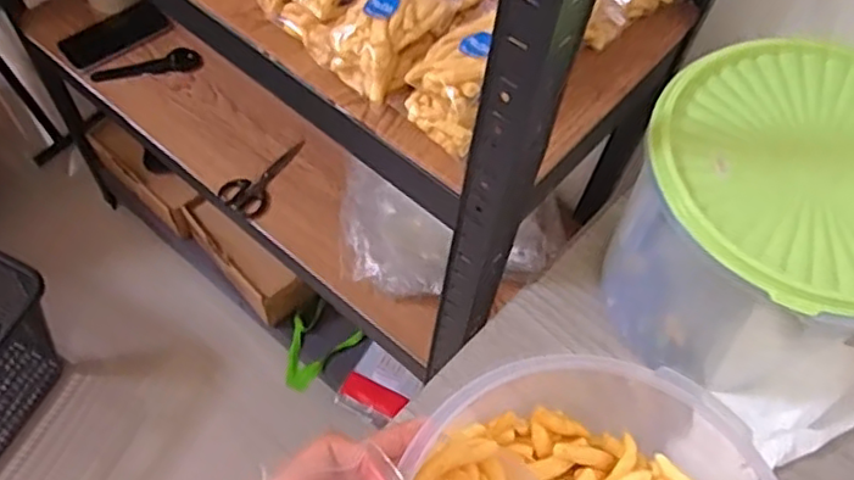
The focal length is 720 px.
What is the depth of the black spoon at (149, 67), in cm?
109.8
